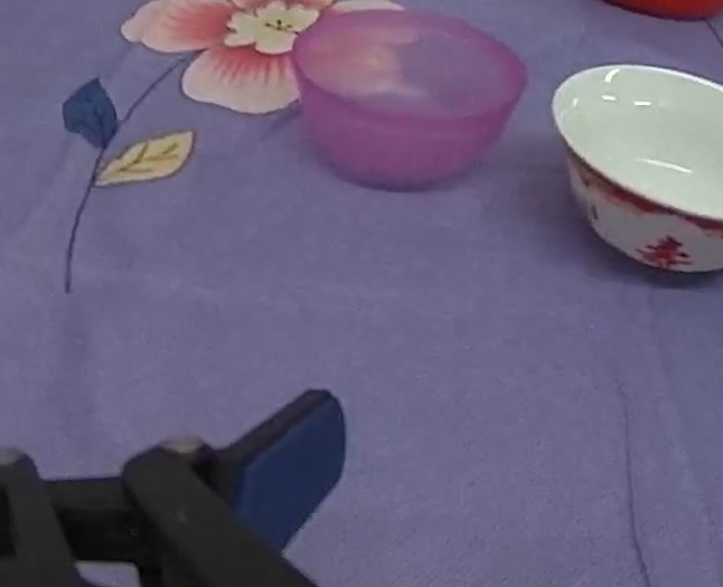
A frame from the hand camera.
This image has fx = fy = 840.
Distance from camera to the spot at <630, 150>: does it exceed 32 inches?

no

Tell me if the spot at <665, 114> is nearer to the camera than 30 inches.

yes

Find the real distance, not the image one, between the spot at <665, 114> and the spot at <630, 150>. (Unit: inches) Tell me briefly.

The distance of the spot at <665, 114> from the spot at <630, 150> is about 0.9 inches.

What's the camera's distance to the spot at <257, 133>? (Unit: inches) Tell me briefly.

From the viewpoint of this photo, the spot at <257, 133> is 14.4 inches away.

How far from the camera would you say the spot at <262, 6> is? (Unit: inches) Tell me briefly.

The distance between the lens and the spot at <262, 6> is 18.2 inches.

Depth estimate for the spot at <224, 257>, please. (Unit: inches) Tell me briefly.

The range from the camera to the spot at <224, 257> is 11.9 inches.

